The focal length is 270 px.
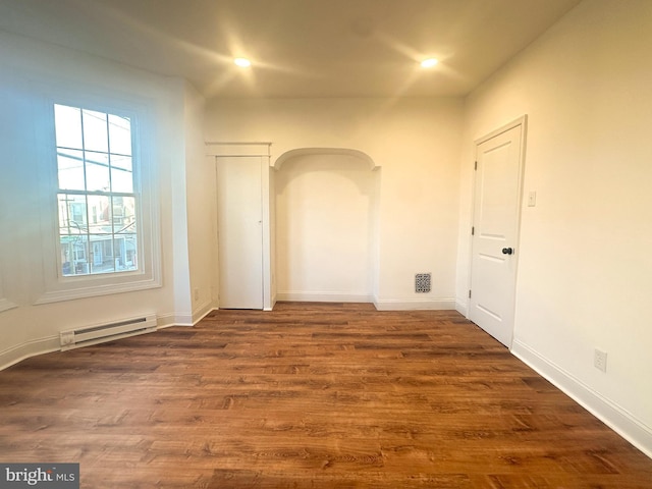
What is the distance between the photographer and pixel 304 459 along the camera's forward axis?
4.49 ft

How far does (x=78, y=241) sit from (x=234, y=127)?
2.06 metres

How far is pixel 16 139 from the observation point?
2.24 metres

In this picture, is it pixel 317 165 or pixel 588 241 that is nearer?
pixel 588 241

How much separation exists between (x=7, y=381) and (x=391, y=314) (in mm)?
3523

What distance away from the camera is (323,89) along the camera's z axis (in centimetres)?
315

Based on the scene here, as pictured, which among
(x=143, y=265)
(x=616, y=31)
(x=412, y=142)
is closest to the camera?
(x=616, y=31)

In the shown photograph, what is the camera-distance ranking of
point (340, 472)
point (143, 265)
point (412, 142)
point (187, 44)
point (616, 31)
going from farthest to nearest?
point (412, 142) > point (143, 265) > point (187, 44) > point (616, 31) > point (340, 472)

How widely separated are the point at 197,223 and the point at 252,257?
80cm

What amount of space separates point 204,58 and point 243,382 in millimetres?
2886

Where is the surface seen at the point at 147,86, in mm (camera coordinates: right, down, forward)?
(-1865, -1653, 2824)

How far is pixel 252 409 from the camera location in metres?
1.72

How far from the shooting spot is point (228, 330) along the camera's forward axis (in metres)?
2.98

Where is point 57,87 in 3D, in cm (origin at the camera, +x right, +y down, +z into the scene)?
(-240, -140, 242)

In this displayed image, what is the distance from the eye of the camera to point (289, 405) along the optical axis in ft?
5.77

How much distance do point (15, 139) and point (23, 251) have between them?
36.5 inches

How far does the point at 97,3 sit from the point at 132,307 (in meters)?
2.57

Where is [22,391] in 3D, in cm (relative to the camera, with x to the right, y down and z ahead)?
(-210, 102, 188)

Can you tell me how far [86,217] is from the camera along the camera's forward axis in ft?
8.46

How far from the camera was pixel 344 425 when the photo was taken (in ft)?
5.23

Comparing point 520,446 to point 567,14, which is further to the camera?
point 567,14

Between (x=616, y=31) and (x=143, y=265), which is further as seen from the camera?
(x=143, y=265)

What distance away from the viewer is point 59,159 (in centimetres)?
243
